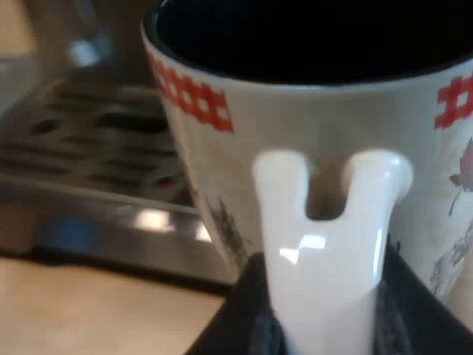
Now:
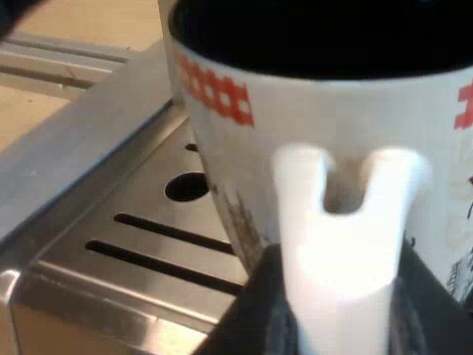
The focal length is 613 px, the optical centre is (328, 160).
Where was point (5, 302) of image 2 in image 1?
out of view
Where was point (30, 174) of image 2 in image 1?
out of view
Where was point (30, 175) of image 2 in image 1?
out of view
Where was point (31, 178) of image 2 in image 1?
out of view
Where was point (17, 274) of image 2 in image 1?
out of view
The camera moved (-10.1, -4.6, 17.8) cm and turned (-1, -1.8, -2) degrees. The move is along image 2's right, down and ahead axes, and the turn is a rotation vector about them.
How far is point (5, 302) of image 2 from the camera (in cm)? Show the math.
In image 1: out of view, so can't triangulate
Depth ≈ 20.5 cm
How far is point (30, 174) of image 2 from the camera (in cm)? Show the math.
In image 1: out of view, so can't triangulate
Depth ≈ 27.2 cm
